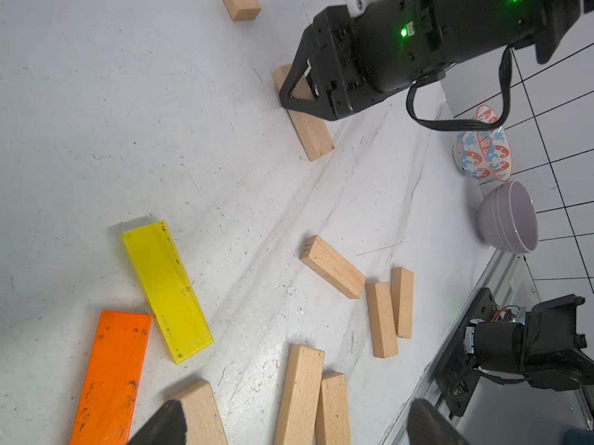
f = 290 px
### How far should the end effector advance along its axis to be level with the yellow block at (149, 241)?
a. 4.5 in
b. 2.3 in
a

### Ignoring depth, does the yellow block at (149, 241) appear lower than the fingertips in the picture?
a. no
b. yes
a

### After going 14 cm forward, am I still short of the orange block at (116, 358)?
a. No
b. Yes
a

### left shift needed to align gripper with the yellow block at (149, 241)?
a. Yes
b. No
a

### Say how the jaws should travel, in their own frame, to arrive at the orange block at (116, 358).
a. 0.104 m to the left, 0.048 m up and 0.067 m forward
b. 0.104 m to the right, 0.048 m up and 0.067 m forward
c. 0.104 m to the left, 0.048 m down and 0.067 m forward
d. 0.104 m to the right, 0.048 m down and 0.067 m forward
c

